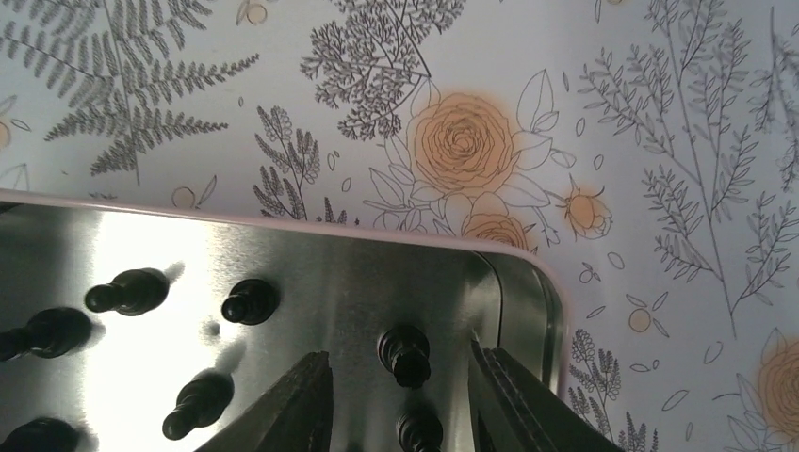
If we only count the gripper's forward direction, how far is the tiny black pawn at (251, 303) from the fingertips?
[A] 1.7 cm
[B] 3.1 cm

[B] 3.1 cm

